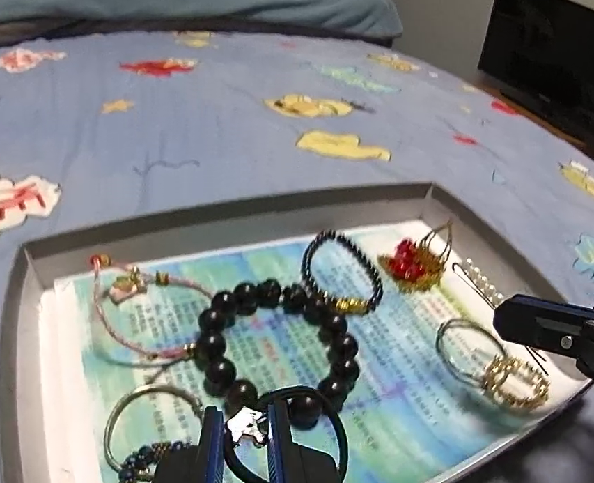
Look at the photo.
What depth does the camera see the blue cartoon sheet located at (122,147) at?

381 millimetres.

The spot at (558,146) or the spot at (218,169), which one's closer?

The spot at (218,169).

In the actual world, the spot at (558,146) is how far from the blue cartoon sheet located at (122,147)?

769 millimetres.

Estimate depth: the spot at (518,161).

555 millimetres.

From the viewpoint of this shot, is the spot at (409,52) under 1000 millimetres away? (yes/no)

No.

